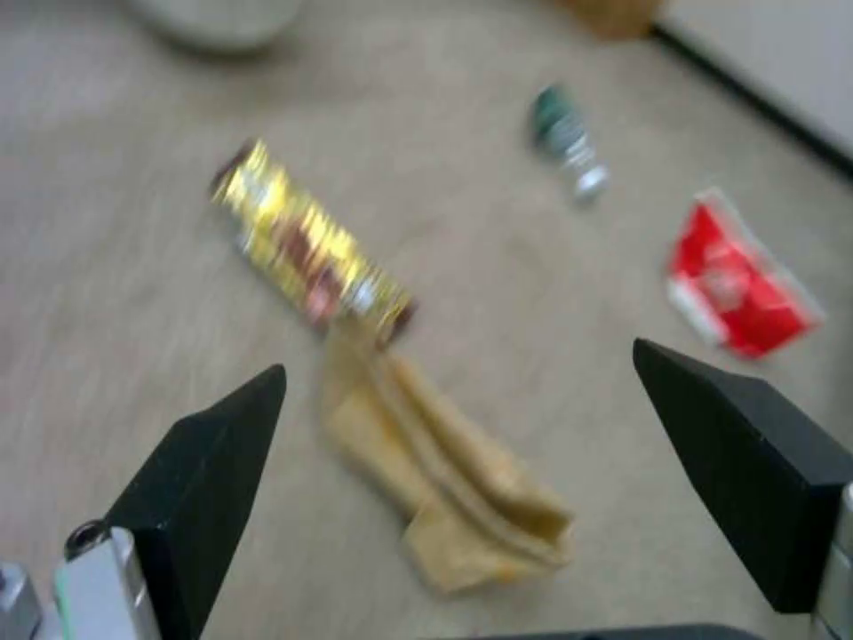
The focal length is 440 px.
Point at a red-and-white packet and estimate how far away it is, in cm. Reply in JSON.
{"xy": [737, 289], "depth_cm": 51.7}
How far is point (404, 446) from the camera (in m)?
0.290
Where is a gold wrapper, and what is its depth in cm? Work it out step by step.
Pixel: (307, 244)
Edges: (223, 166), (389, 340)
Size in the image = sqrt((389 - 223)^2 + (340 - 166)^2) = 240 px
Real size: about 20.3 cm
Distance from the camera = focal length * real size / size in the image = 440 * 20.3 / 240 = 37.2 cm
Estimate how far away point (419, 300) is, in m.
0.422
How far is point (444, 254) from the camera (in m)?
0.472
